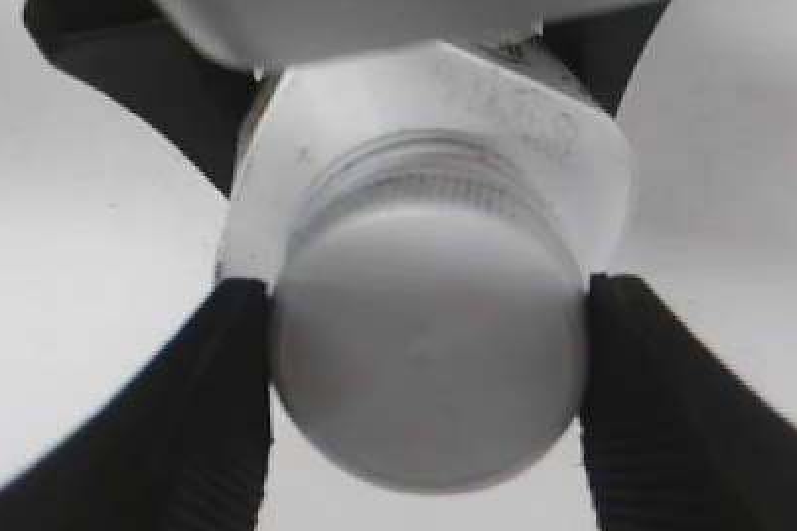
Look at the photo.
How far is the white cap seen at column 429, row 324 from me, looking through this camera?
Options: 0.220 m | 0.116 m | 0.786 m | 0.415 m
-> 0.116 m
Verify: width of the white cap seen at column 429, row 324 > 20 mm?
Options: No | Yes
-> Yes
